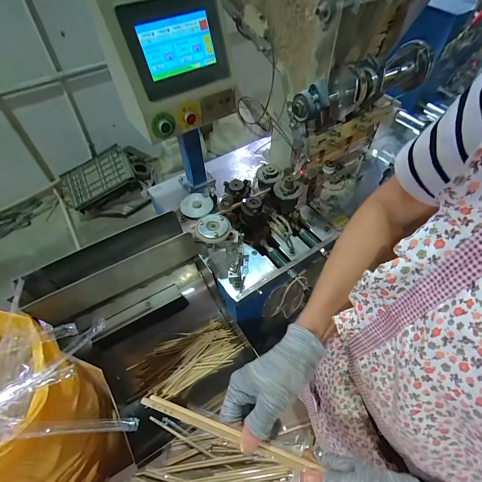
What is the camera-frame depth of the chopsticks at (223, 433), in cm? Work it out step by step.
Opposite edges: (143, 397), (316, 469)
Actual size across the line of sight ≈ 19.1 cm
Size in the image = sqrt((316 - 143)^2 + (469 - 397)^2) = 187 px
Focal length ≈ 270 px
Distance from the camera = focal length * actual size / size in the image = 270 * 19.1 / 187 = 27.6 cm
